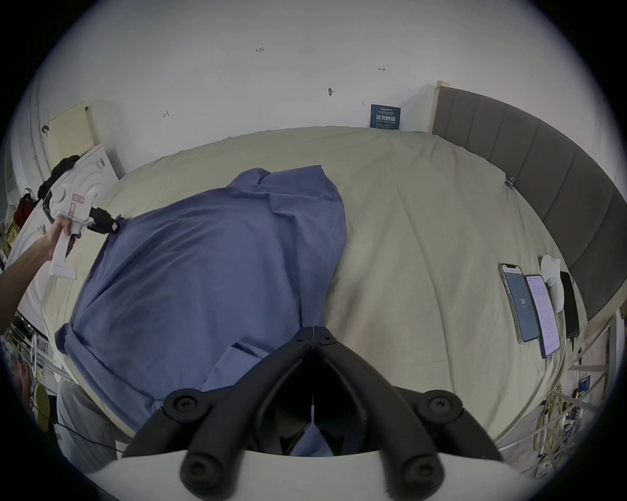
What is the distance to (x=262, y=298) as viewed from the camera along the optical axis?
0.653ft

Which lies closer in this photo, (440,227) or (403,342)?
(403,342)

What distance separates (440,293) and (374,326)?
105 mm

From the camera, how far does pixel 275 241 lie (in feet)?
0.786

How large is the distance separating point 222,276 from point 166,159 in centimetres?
105.1

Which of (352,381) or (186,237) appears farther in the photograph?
(186,237)

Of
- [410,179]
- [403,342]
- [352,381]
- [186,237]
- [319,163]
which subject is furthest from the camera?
[319,163]

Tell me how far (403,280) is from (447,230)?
0.489 feet

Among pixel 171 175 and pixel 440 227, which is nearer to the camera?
pixel 440 227

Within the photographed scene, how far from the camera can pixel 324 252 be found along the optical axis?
22.9cm

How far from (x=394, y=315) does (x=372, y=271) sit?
64 millimetres

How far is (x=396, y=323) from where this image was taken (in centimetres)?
18.6

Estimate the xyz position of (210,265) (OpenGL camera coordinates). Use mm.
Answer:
(-140, -19, -227)

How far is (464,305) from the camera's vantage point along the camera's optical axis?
0.610 feet

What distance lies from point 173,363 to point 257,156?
0.569 m

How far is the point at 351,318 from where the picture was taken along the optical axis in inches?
7.65

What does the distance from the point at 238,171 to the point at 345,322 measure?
46.1cm

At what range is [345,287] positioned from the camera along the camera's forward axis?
21.9 cm

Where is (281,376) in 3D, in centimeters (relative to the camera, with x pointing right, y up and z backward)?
(-1.3, -5.2, -6.4)

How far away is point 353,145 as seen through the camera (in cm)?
53.8

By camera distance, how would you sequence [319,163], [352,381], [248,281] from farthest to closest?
1. [319,163]
2. [248,281]
3. [352,381]

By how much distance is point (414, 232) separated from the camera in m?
0.271

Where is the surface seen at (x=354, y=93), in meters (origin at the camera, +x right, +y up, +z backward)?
(0.217, 0.835, -0.738)
